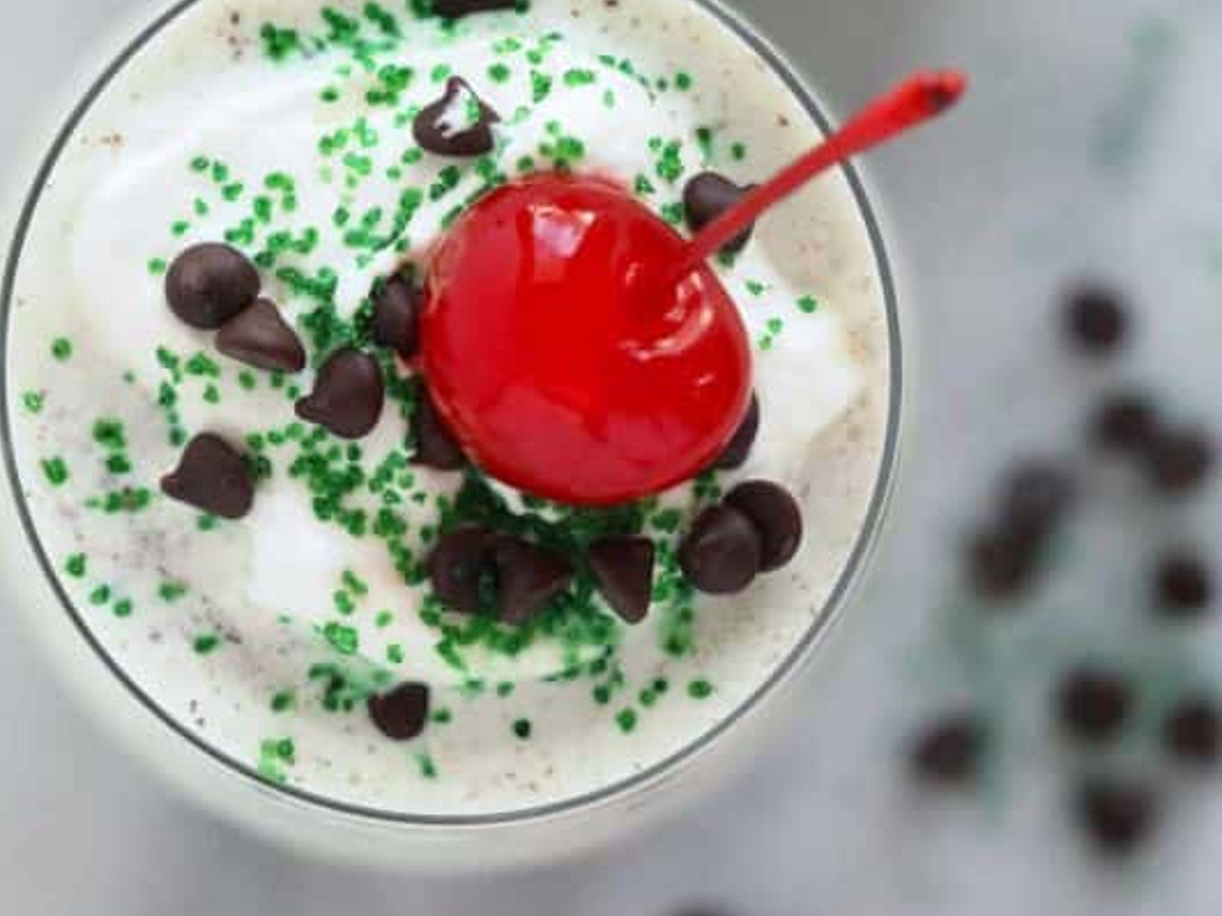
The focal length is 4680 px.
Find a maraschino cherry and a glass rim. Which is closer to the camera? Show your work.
Maraschino cherry: at (606, 325), depth ≈ 32.1 cm
Glass rim: at (813, 624), depth ≈ 36.0 cm
Compare the depths: 32.1 < 36.0
Closer to the camera: maraschino cherry
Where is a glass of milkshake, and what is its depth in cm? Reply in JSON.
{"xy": [330, 447], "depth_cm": 35.0}
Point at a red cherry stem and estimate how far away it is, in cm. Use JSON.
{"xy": [836, 153], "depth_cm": 32.5}
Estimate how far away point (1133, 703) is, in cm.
42.8
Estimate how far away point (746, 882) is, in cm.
42.4
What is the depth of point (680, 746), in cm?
35.9
